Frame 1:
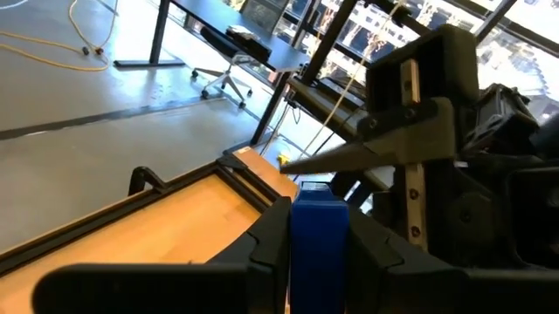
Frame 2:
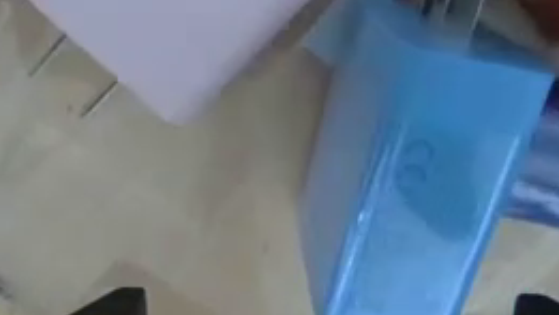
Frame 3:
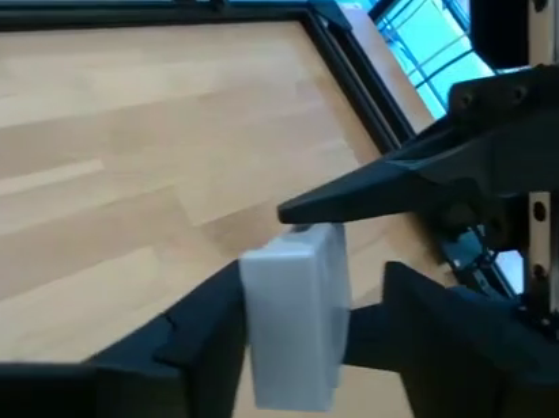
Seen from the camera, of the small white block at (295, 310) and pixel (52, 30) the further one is pixel (52, 30).
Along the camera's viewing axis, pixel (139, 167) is 0.42 metres out.
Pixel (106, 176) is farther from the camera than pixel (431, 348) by 0.32 metres.
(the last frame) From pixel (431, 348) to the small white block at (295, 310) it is 0.03 metres.
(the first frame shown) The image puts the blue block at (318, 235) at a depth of 0.08 metres.
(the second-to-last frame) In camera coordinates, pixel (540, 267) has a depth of 0.19 metres.
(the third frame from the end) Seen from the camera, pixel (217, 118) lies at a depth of 2.60 metres.
